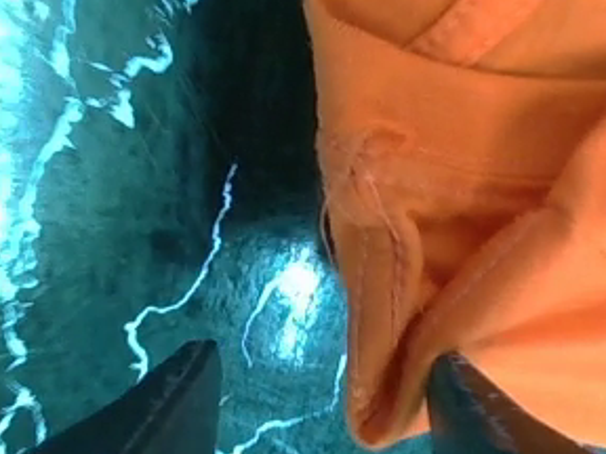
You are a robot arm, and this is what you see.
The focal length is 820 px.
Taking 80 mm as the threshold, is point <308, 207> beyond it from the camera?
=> yes
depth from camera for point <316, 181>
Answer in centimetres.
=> about 16.3 cm
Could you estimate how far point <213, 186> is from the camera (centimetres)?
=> about 16.2 cm
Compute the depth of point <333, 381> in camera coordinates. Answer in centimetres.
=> about 18.3 cm
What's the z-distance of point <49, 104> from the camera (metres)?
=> about 0.153 m
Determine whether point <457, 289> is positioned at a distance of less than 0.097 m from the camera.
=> no
